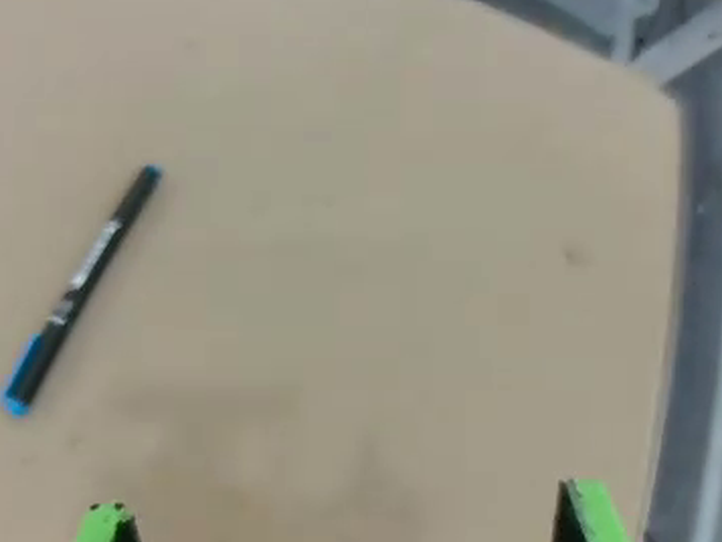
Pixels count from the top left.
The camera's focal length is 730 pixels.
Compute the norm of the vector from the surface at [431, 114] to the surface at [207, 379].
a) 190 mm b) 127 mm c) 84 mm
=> a)
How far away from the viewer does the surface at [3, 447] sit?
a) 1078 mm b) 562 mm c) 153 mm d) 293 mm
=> d)
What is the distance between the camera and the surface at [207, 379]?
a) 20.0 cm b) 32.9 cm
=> b)
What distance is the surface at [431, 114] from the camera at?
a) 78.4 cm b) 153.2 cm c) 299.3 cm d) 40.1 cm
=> d)
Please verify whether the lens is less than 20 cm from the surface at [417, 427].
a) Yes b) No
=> b)
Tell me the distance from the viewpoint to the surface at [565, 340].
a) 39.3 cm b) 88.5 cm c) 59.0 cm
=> a)
